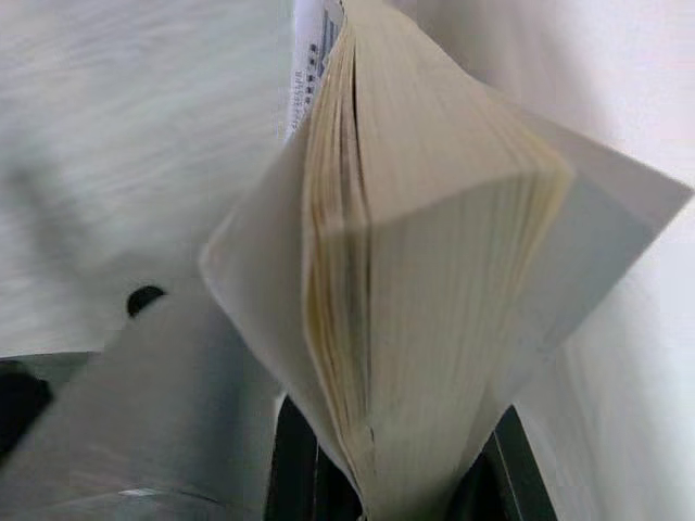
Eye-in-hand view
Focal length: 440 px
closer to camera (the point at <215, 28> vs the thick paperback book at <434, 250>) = The thick paperback book at <434, 250>.
